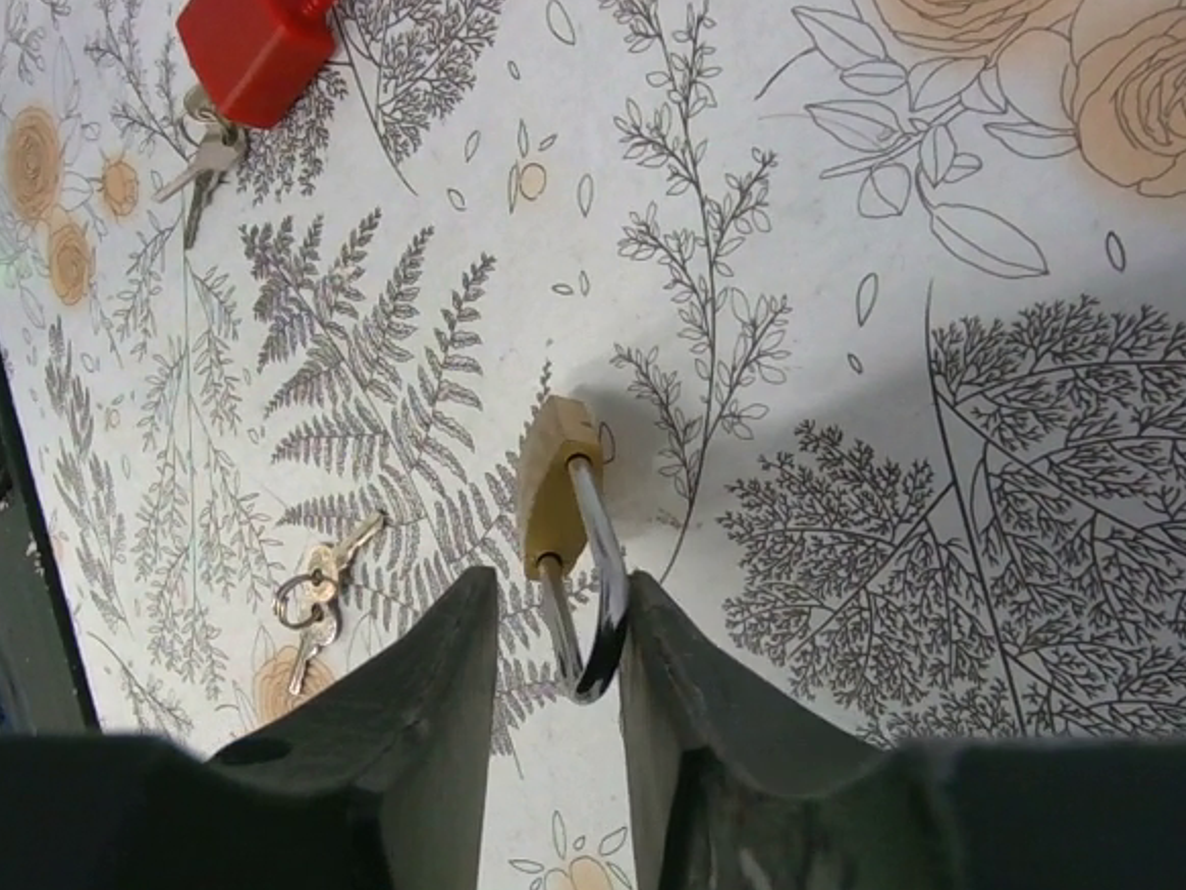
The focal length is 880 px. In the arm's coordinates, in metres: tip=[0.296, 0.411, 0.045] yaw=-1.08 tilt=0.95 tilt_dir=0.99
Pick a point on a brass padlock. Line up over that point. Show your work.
Brass padlock: pixel (563, 524)
Where the gripper would land: (661, 555)
Error right in the picture ≈ -0.006 m
Error up in the picture ≈ 0.009 m
Picture right, in the arm's axes = (cos(yaw), sin(yaw)) = (cos(-1.08), sin(-1.08)) = (0.471, -0.882)
Picture up, in the arm's axes = (-sin(yaw), cos(yaw)) = (0.882, 0.471)
Move = error right × picture right + error up × picture up = -0.006 × (0.471, -0.882) + 0.009 × (0.882, 0.471) = (0.005, 0.010) m
New position = tip + move = (0.296, 0.411) + (0.005, 0.010) = (0.301, 0.421) m
Distance to move = √(0.005² + 0.010²) = 0.011 m
Lined up already (within 0.02 m)? 0.011 < 0.02, so yes
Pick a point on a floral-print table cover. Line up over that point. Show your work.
Floral-print table cover: pixel (946, 245)
Where the gripper would land: (661, 555)
Error right in the picture ≈ 0.053 m
Error up in the picture ≈ 0.058 m
Picture right, in the arm's axes = (cos(yaw), sin(yaw)) = (cos(-1.08), sin(-1.08)) = (0.471, -0.882)
Picture up, in the arm's axes = (-sin(yaw), cos(yaw)) = (0.882, 0.471)
Move = error right × picture right + error up × picture up = 0.053 × (0.471, -0.882) + 0.058 × (0.882, 0.471) = (0.076, -0.019) m
New position = tip + move = (0.296, 0.411) + (0.076, -0.019) = (0.372, 0.392) m
Distance to move = √(0.076² + (-0.019)²) = 0.078 m
Lined up already (within 0.02 m)? 0.078 ≥ 0.02, so no
